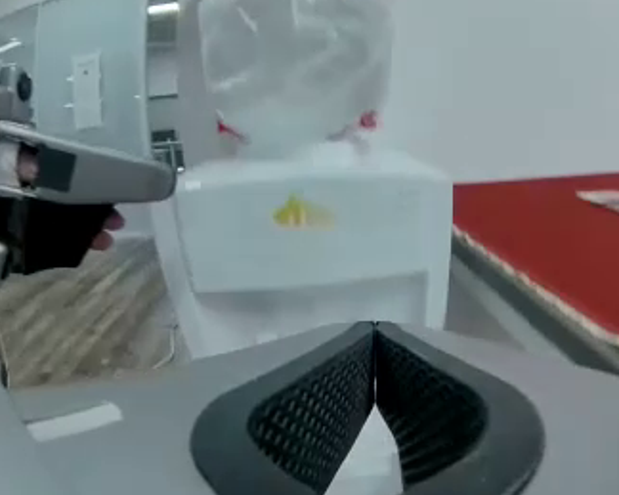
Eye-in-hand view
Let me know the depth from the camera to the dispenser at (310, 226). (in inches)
10.0 in

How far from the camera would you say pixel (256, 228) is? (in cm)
25.6 cm

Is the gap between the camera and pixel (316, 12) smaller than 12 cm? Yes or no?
no

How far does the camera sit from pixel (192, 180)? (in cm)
24.9 cm

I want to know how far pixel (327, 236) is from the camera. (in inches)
10.1 in

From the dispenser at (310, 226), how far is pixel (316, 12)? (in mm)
201 mm

